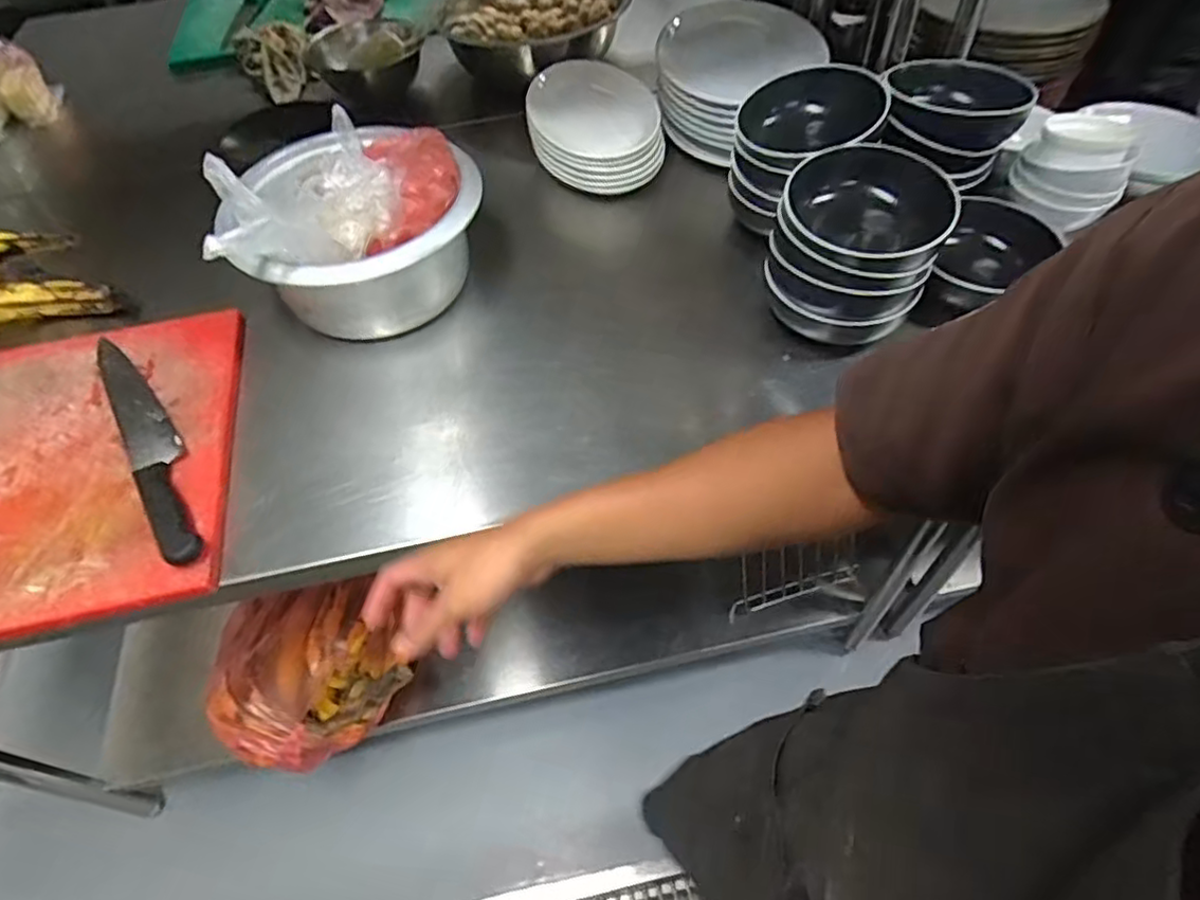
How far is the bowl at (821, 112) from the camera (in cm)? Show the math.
Edges: (735, 137), (886, 88)
Physical size ≈ 18.4 cm
Size in the image = √((886 − 735)² + (137 − 88)²) = 159 px
Focal length ≈ 690 px
Distance from the camera = focal length × physical size ÷ size in the image = 690 × 18.4 ÷ 159 = 79.8 cm
